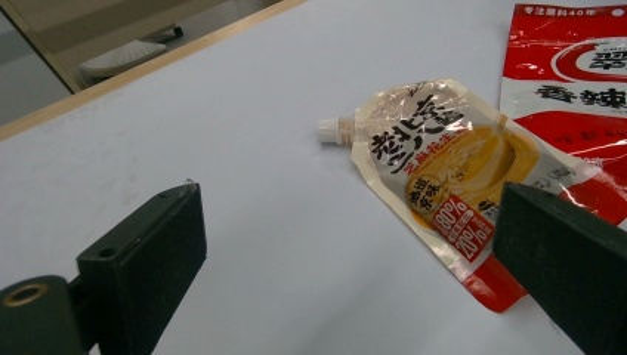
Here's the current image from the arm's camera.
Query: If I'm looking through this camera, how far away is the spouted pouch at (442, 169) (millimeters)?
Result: 187 millimeters
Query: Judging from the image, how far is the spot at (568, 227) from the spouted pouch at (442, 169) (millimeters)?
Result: 121 millimeters
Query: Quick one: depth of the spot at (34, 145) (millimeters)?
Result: 306 millimeters
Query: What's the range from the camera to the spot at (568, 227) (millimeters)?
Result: 68 millimeters
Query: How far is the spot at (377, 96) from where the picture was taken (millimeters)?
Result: 244 millimeters
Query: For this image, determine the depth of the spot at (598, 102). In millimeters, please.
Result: 221 millimeters
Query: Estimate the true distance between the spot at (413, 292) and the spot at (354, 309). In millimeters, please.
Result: 31 millimeters
